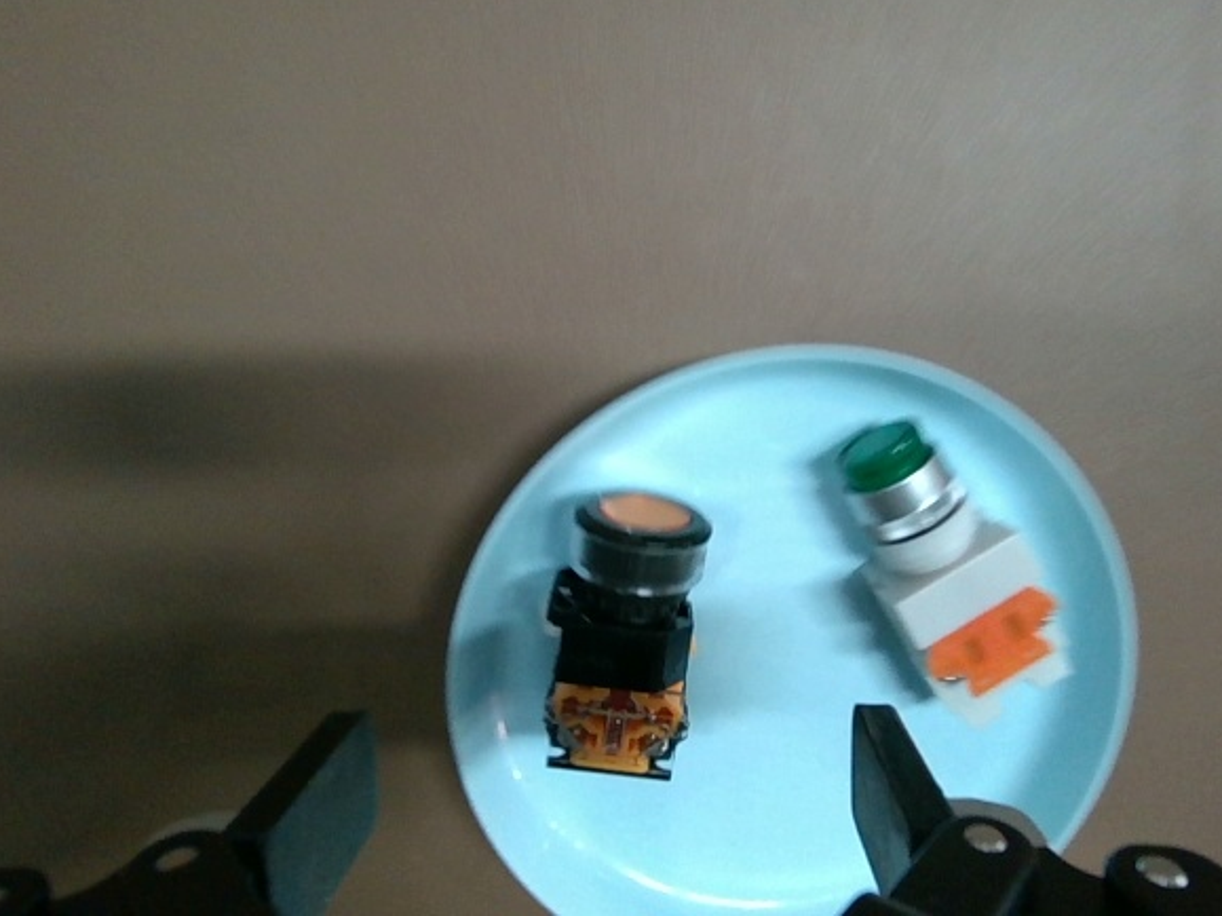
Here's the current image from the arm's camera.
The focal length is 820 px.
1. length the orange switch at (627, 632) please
2.8 inches
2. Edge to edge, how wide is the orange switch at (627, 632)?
1.4 inches
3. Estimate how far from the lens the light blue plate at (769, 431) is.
8.6 inches
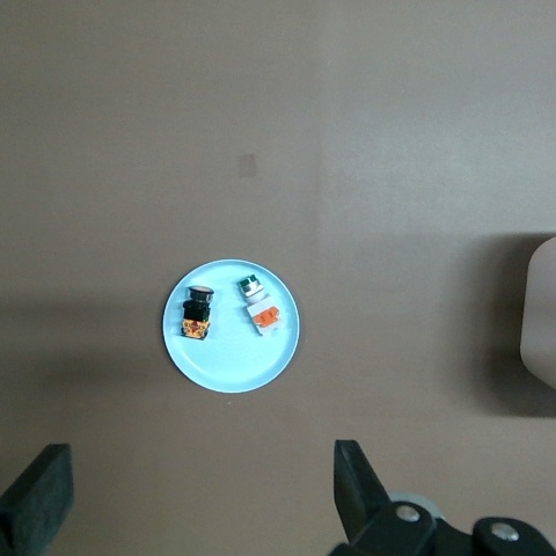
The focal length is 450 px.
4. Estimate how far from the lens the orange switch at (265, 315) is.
23.2 inches
